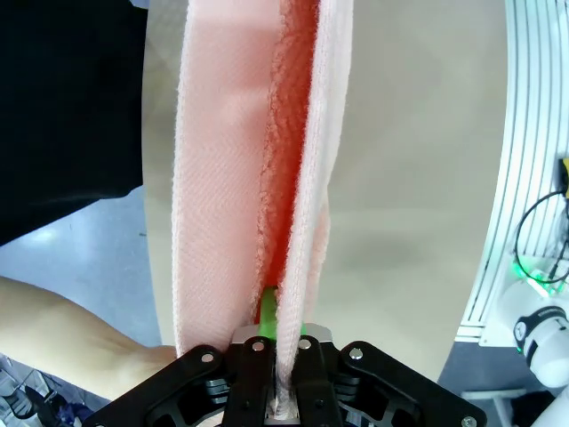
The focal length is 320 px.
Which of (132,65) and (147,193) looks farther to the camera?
(147,193)

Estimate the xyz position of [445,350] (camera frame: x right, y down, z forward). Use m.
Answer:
(0.307, 0.249, 0.520)

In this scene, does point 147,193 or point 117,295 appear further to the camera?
point 117,295

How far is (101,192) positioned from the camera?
52.5 centimetres

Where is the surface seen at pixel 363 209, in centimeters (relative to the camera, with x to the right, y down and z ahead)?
(12.2, -1.4, 48.3)

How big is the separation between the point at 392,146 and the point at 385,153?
0.050 ft

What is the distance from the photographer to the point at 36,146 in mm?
350

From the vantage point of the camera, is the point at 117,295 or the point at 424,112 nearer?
the point at 424,112

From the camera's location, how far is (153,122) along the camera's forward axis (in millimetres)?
518

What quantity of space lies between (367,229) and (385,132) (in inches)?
5.88

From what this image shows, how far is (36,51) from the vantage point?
29.1 centimetres

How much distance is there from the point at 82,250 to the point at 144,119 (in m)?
1.716

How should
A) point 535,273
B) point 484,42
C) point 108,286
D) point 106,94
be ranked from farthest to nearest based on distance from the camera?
1. point 108,286
2. point 535,273
3. point 106,94
4. point 484,42

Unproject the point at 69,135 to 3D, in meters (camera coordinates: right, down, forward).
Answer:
(-0.323, -0.125, 0.403)

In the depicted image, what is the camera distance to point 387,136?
44.4cm

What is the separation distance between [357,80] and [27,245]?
2.685m

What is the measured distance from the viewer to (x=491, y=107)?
39.2cm

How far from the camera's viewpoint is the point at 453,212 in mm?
451

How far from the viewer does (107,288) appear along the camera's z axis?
185.2 cm

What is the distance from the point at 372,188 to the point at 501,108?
0.243 metres

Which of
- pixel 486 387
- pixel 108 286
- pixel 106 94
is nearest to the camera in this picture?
pixel 106 94

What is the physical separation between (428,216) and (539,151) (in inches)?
13.10

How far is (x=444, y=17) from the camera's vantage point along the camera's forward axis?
36.9 cm
